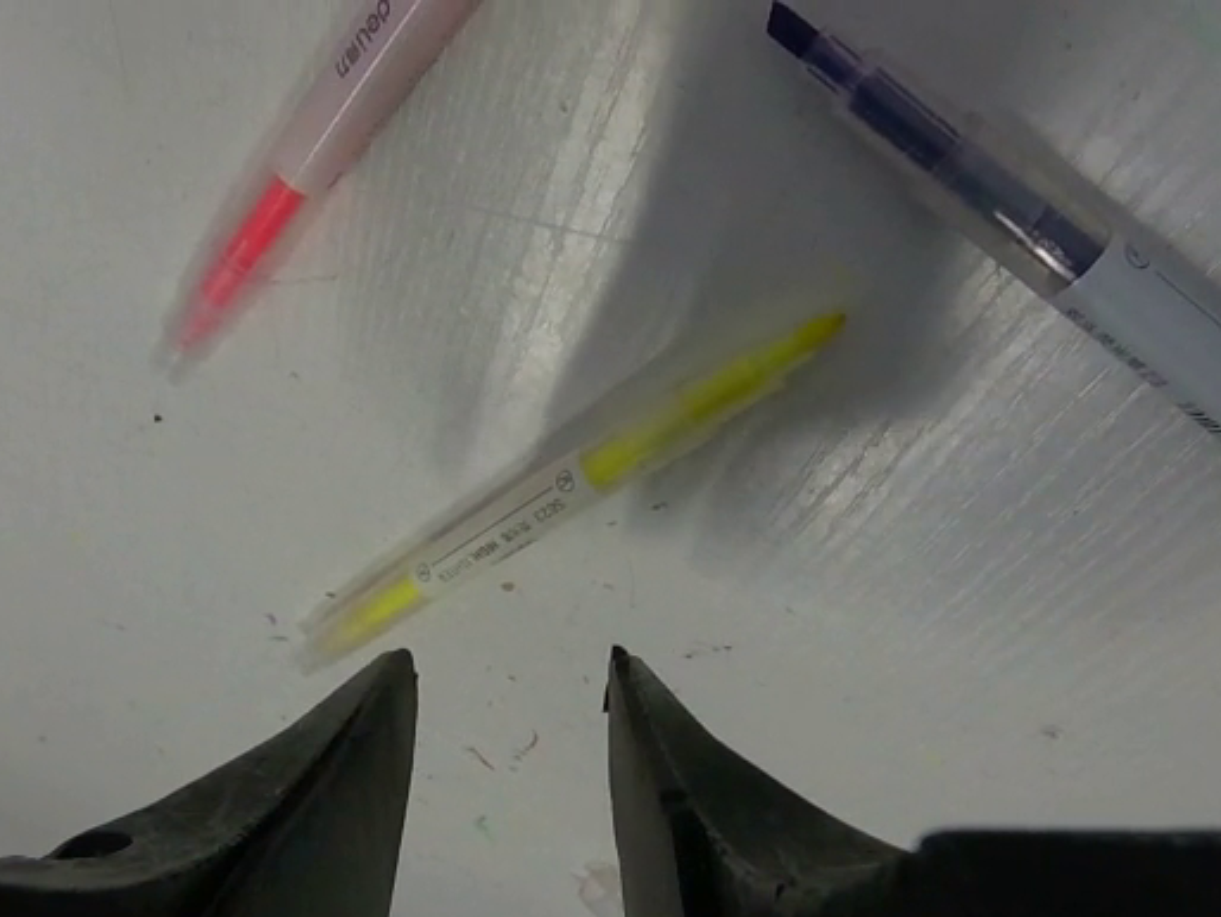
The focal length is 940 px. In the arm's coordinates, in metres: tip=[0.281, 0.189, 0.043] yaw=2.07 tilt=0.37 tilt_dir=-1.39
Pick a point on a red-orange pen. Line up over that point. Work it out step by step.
Red-orange pen: pixel (397, 36)
Where the gripper would land: (577, 547)
Error right in the image ≈ -0.024 m
Error up in the image ≈ 0.084 m
Image right, in the arm's axes = (cos(yaw), sin(yaw)) = (cos(2.07), sin(2.07)) = (-0.479, 0.878)
Image up, in the arm's axes = (-sin(yaw), cos(yaw)) = (-0.878, -0.479)
Move = error right × image right + error up × image up = -0.024 × (-0.479, 0.878) + 0.084 × (-0.878, -0.479) = (-0.062, -0.061) m
New position = tip + move = (0.281, 0.189) + (-0.062, -0.061) = (0.219, 0.128) m
Length of the move = √((-0.062)² + (-0.061)²) = 0.087 m
Lined up to begin with (within 0.02 m)? 0.087 ≥ 0.02, so no
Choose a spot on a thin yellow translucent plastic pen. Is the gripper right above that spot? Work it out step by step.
Thin yellow translucent plastic pen: pixel (535, 497)
Where the gripper would land: (577, 547)
Error right in the image ≈ -0.008 m
Error up in the image ≈ 0.010 m
Image right, in the arm's axes = (cos(yaw), sin(yaw)) = (cos(2.07), sin(2.07)) = (-0.479, 0.878)
Image up, in the arm's axes = (-sin(yaw), cos(yaw)) = (-0.878, -0.479)
Move = error right × image right + error up × image up = -0.008 × (-0.479, 0.878) + 0.010 × (-0.878, -0.479) = (-0.005, -0.012) m
New position = tip + move = (0.281, 0.189) + (-0.005, -0.012) = (0.276, 0.177) m
Length of the move = √((-0.005)² + (-0.012)²) = 0.013 m
Lined up (within 0.02 m)? 0.013 < 0.02, so yes
